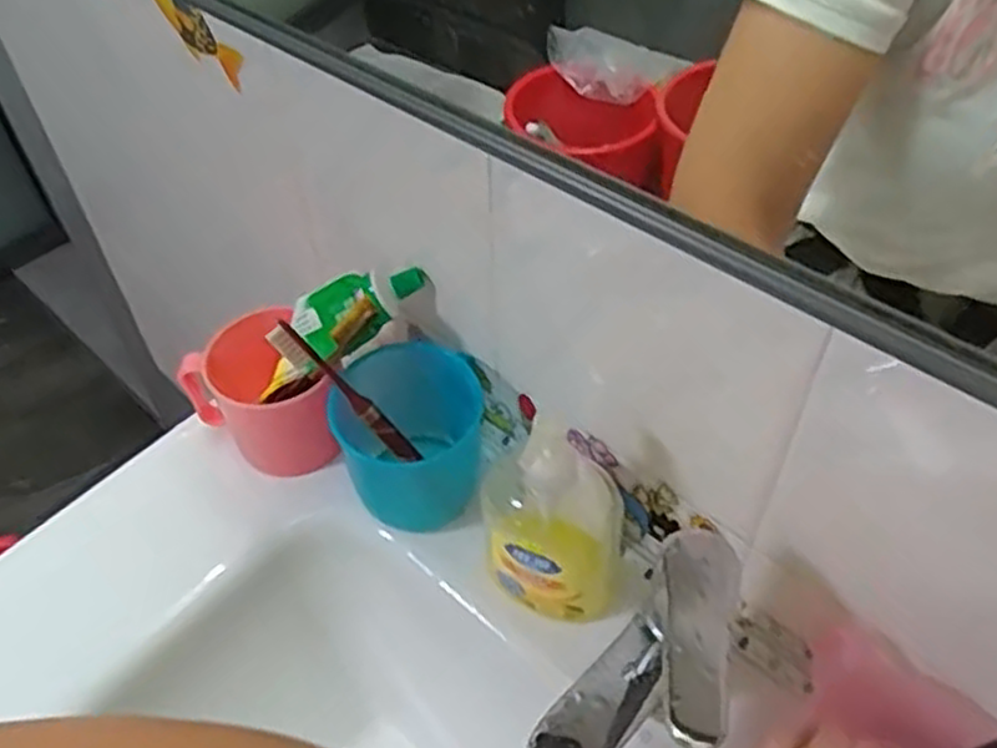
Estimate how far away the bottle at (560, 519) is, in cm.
52.1
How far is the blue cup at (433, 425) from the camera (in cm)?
60.5
